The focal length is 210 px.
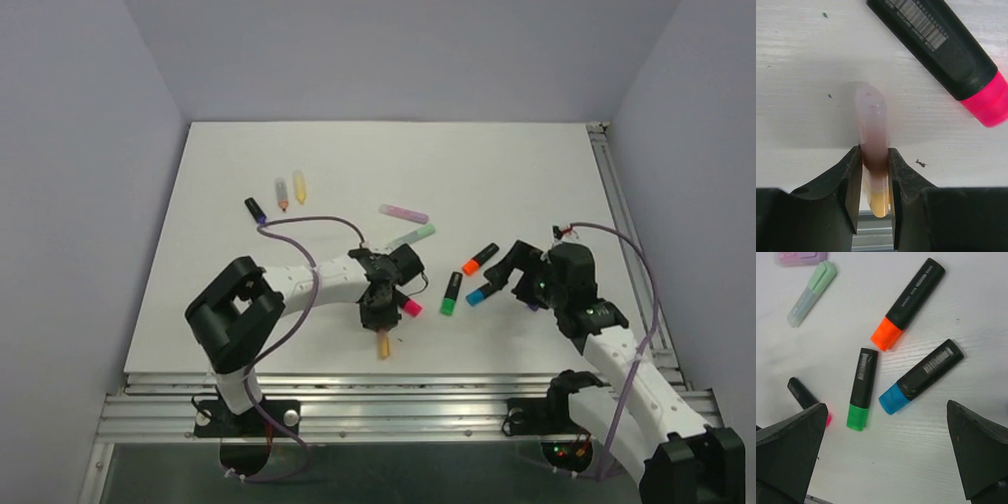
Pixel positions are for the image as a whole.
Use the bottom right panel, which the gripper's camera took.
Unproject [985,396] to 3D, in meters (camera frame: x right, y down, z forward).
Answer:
(0.098, 0.018, 0.191)

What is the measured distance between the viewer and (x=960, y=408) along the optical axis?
12.1 centimetres

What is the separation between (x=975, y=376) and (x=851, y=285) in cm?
19.3

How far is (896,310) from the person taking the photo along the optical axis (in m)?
0.22

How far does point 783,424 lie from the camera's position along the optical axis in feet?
0.34

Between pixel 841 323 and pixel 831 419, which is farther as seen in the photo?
pixel 831 419

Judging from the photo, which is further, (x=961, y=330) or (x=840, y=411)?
(x=840, y=411)

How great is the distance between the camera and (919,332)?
22.5 cm

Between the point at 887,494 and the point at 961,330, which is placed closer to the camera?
the point at 961,330

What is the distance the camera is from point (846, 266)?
276 mm

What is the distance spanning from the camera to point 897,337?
23.4cm

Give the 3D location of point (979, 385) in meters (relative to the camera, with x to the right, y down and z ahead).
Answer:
(0.093, 0.007, 0.193)

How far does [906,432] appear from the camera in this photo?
0.24 metres

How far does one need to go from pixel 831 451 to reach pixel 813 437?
212mm

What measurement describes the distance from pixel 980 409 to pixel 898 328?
0.12 m

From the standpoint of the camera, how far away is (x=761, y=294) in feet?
1.30

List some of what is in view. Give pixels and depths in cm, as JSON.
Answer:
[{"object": "orange cap", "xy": [887, 335], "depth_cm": 23.1}]

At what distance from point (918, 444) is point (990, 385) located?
0.10 metres
